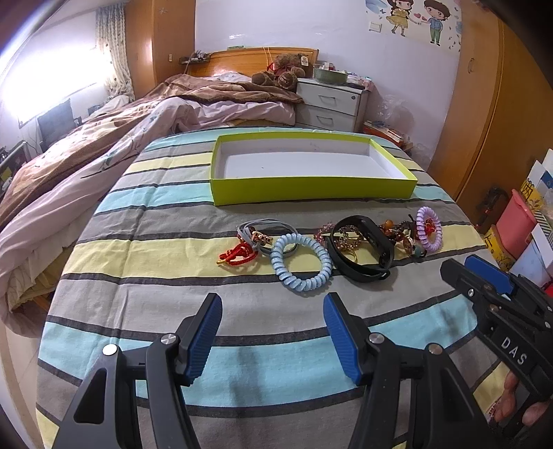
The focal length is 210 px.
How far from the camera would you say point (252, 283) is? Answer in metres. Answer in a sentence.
Point (252, 283) lies at roughly 0.166 m from the camera.
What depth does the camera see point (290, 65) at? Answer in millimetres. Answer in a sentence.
Along the camera's viewing axis, point (290, 65) is 1084 mm out.
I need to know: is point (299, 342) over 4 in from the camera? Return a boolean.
true
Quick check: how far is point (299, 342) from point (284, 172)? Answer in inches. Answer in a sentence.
The distance of point (299, 342) from point (284, 172) is about 8.7 in.
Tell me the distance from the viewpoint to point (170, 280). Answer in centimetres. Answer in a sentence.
Point (170, 280) has a depth from the camera of 16.1 cm.
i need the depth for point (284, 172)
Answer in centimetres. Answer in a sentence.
In this image, the depth of point (284, 172) is roughly 28.2 cm.
